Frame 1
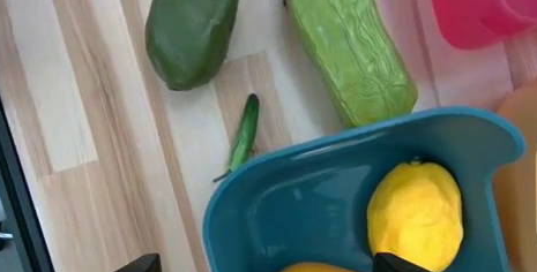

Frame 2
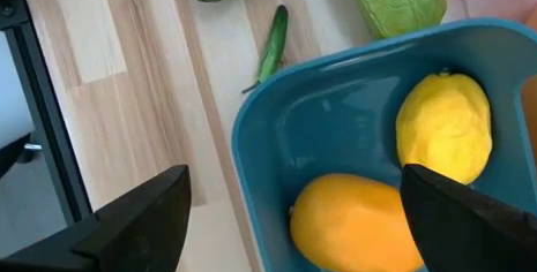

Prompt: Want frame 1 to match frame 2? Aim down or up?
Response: Down.

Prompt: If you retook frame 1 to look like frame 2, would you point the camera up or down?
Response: Down.

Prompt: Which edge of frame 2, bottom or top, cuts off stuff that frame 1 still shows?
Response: Top.

